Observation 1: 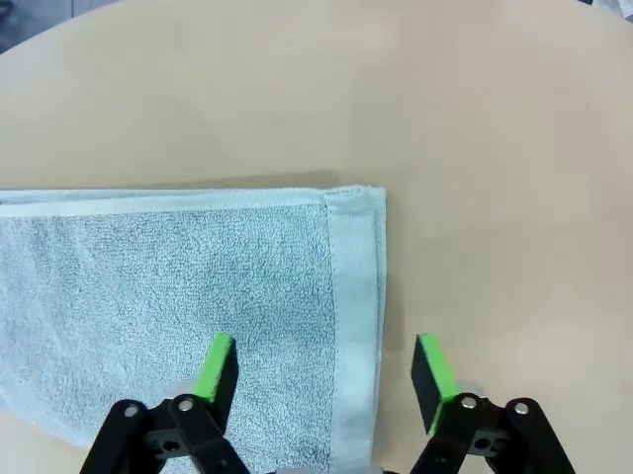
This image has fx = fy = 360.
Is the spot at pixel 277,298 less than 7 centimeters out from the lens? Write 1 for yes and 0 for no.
0
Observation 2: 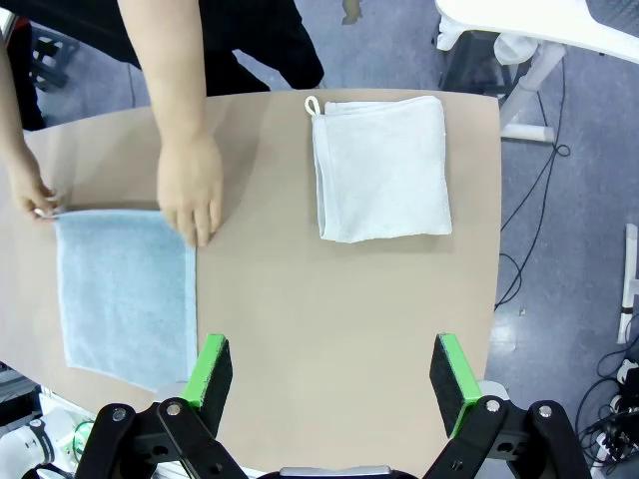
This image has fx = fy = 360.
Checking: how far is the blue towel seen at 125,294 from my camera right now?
about 56 centimeters
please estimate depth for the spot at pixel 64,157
about 60 centimeters
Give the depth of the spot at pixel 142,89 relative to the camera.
about 159 centimeters
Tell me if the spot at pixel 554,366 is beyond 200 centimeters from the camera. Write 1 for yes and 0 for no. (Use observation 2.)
0
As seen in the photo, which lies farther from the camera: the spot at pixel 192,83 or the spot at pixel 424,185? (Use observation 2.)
the spot at pixel 424,185
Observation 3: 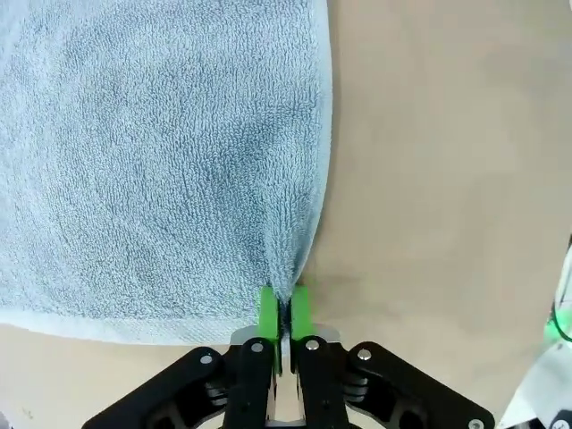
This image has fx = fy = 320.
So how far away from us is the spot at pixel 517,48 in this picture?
about 11 centimeters
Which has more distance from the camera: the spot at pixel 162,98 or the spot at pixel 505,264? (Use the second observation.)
the spot at pixel 505,264
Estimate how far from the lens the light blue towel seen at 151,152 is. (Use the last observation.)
about 14 centimeters
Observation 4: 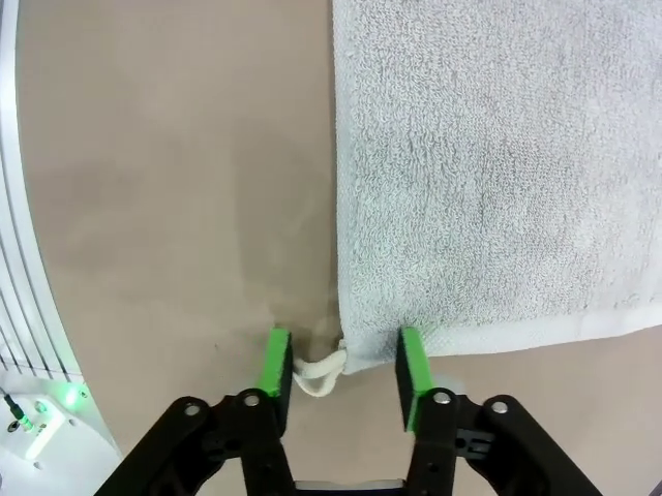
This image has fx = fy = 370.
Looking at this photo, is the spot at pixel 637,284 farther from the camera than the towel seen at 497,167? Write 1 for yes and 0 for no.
1
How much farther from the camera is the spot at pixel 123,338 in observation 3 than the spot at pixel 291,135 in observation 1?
3 centimeters
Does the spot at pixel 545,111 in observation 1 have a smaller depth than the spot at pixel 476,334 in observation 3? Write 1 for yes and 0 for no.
1
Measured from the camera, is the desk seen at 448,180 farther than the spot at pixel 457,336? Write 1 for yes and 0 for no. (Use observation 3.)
0
